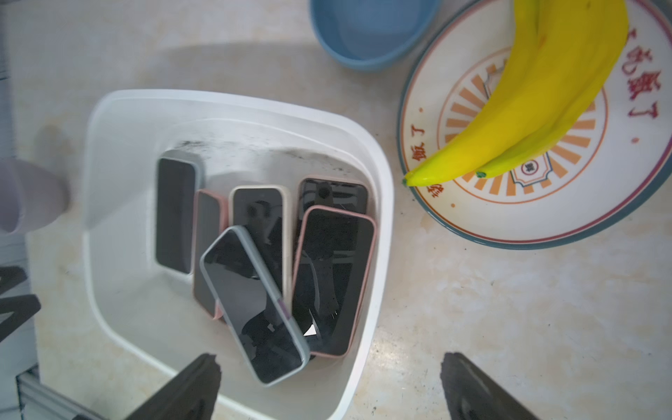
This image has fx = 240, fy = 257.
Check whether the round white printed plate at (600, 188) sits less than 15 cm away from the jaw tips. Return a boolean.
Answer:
false
